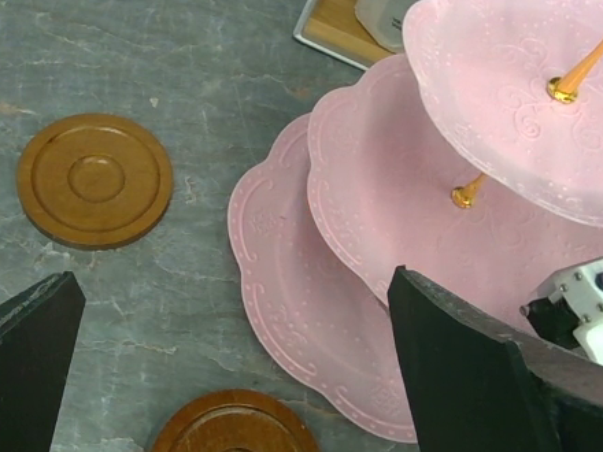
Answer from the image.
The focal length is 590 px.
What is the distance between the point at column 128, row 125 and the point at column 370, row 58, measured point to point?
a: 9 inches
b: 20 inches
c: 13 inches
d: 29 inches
a

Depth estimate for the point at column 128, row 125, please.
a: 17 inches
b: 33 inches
a

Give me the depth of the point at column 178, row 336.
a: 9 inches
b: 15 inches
b

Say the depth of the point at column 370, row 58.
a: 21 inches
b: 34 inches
a

